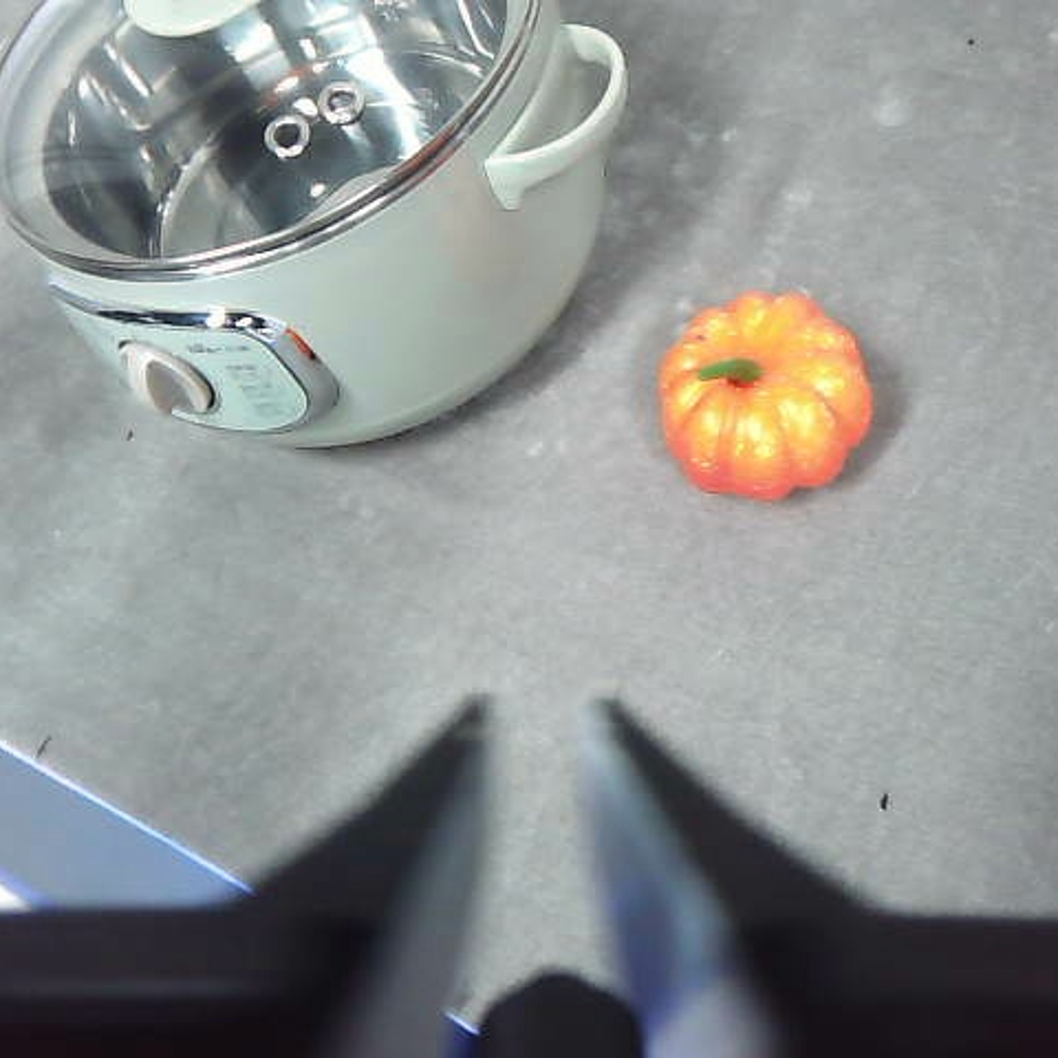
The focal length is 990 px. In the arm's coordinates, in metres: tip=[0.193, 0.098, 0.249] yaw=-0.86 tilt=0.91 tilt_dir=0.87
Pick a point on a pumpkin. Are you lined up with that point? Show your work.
Pumpkin: at (768, 395)
Where the gripper would land if it went straight down: (677, 948)
Error right in the picture ≈ 0.049 m
Error up in the picture ≈ 0.181 m
Picture right, in the arm's axes = (cos(yaw), sin(yaw)) = (cos(-0.86), sin(-0.86)) = (0.652, -0.758)
Picture up, in the arm's axes = (-sin(yaw), cos(yaw)) = (0.758, 0.652)
Move = error right × picture right + error up × picture up = 0.049 × (0.652, -0.758) + 0.181 × (0.758, 0.652) = (0.169, 0.081) m
Target = tip + move = (0.193, 0.098) + (0.169, 0.081) = (0.362, 0.179) m
Distance to move = √(0.169² + 0.081²) = 0.187 m
Lined up (within 0.02 m)? 0.187 ≥ 0.02, so no
